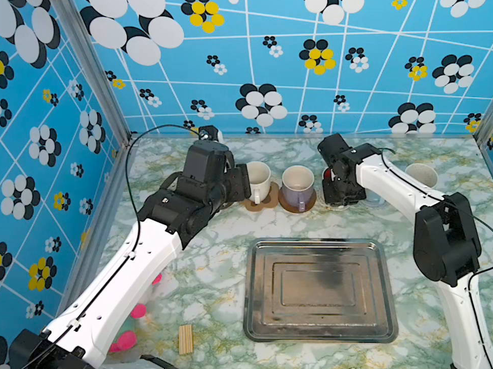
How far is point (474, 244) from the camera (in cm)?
60.8
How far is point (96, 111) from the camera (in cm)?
110.4
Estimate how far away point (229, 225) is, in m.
1.019
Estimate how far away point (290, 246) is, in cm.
98.1
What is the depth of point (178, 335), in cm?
83.1
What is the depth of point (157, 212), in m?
0.526
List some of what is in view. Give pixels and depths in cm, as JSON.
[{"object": "small wooden block", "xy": [185, 332], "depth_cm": 82.6}]
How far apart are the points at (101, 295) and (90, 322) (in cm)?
3.1
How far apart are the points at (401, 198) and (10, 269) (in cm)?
78.2
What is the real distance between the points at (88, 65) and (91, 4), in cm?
16.7
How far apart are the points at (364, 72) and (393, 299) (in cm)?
62.8
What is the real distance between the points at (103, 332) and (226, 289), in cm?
50.0
